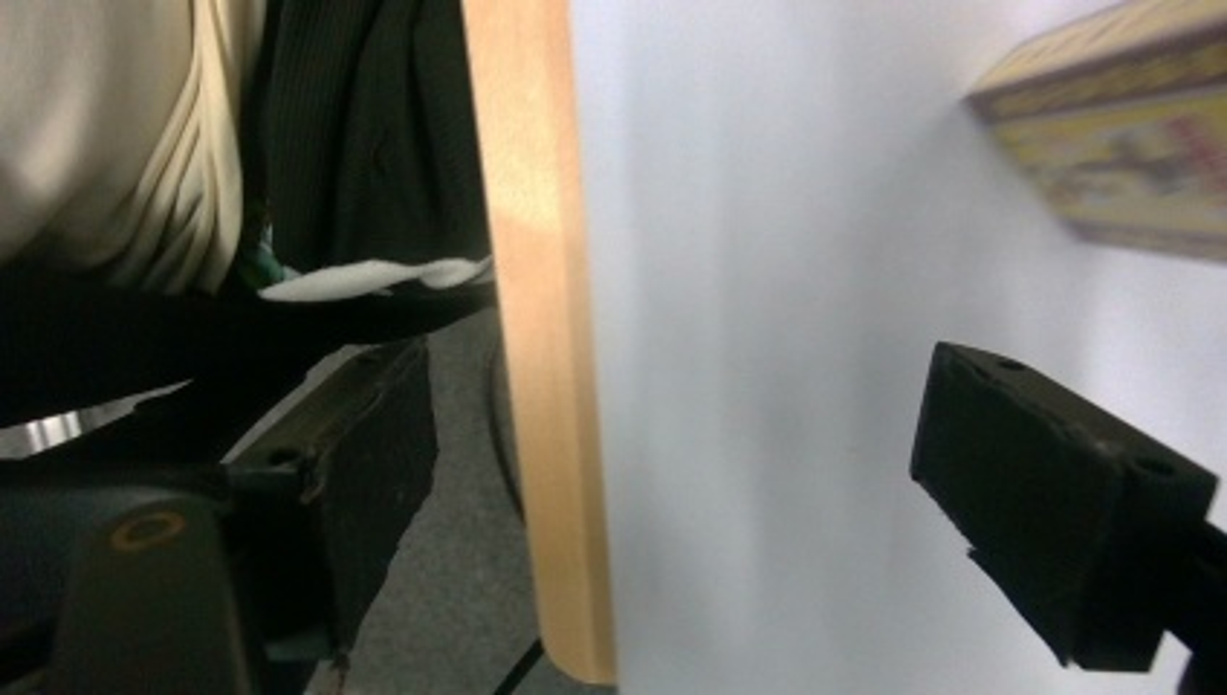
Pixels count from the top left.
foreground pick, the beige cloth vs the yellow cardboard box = the yellow cardboard box
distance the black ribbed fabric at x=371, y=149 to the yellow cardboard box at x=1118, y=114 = 9.0 in
